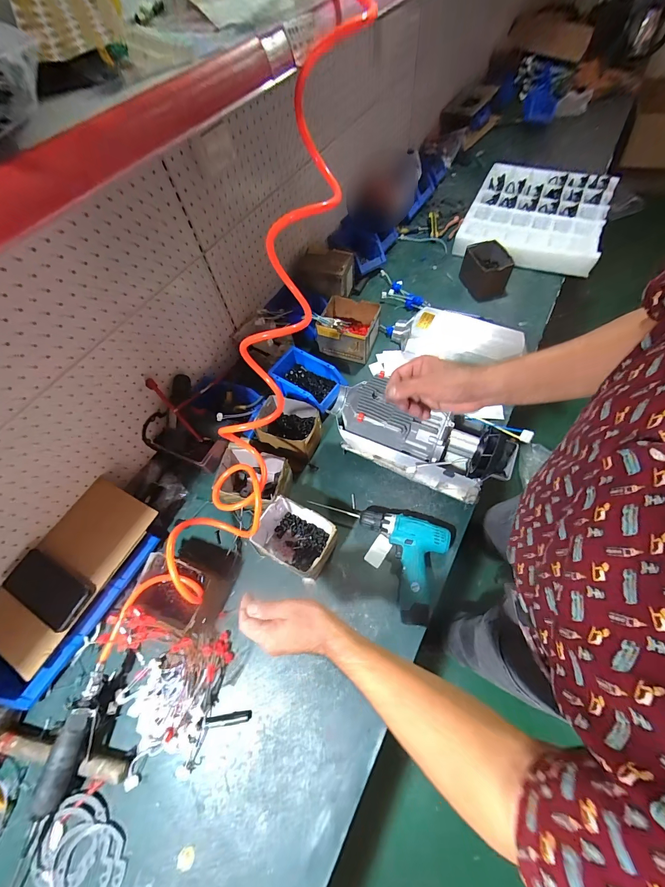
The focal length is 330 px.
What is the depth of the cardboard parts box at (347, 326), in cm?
95.2
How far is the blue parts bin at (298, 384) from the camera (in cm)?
87.7
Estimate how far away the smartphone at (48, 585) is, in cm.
61.7
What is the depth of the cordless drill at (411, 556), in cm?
67.3
